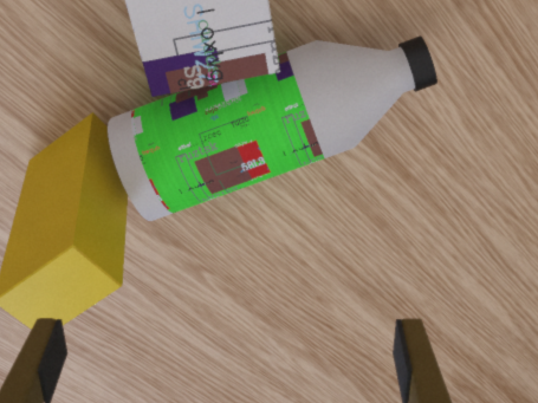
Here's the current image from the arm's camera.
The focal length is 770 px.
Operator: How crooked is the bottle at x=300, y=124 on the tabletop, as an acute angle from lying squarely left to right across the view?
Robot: 20°.
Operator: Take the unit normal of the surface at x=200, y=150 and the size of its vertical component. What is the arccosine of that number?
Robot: 24°.
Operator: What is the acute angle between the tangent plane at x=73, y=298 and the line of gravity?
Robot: 90°.
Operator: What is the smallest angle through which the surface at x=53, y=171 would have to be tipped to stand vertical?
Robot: 0°.
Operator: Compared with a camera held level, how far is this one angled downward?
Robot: 54°.
